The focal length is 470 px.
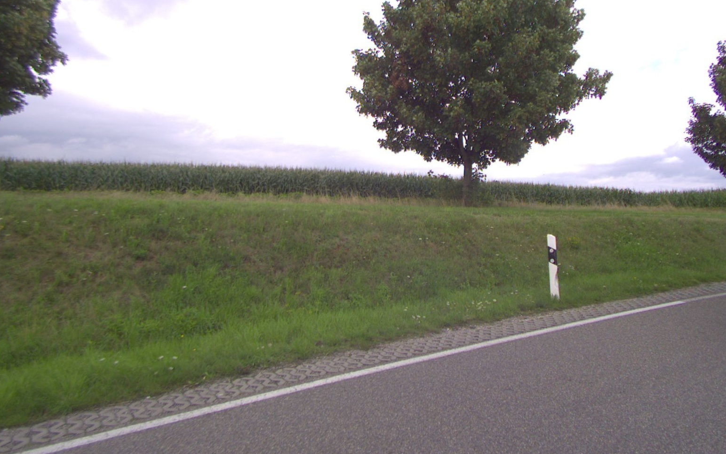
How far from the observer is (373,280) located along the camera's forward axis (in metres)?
8.00

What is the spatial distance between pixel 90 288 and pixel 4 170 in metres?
23.0

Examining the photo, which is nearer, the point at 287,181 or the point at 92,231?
the point at 92,231

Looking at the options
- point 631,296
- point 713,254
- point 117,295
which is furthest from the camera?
point 713,254

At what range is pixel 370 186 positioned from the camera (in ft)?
93.7

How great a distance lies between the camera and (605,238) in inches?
462

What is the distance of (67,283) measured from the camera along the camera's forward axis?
6181mm

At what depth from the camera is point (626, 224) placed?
12.4 meters

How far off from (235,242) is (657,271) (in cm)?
864

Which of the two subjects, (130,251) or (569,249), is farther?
(569,249)

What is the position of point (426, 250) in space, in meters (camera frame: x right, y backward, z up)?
(1.28, -9.34, -0.45)

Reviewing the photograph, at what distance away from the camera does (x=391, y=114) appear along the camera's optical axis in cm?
1872

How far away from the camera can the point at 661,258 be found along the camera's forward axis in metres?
11.2

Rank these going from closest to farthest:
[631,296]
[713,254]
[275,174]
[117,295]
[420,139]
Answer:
1. [117,295]
2. [631,296]
3. [713,254]
4. [420,139]
5. [275,174]

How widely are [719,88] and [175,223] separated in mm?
30281

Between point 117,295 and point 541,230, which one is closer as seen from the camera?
point 117,295

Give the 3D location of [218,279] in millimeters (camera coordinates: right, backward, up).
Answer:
(-2078, -6831, -722)

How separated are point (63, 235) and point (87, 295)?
50.5 inches

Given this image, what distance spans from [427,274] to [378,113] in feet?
36.9

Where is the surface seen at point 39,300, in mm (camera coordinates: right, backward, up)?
(-3901, -5842, -848)

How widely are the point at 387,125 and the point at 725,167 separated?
19.9m

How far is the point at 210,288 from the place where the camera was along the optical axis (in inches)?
261

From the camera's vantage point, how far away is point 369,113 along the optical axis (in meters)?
19.1
